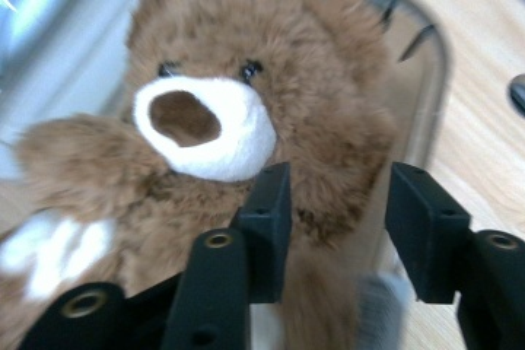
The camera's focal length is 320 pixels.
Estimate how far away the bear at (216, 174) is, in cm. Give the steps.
True size ≈ 14.8 cm
Opposite edges: (24, 173), (377, 175)
Size in pixels = √((377 − 24)² + (175 − 173)²) = 353 px
Depth = focal length × true size / size in pixels = 320 × 14.8 / 353 = 13.4 cm
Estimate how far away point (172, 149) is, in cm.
12.9
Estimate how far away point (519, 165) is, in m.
0.281
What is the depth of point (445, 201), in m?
0.079
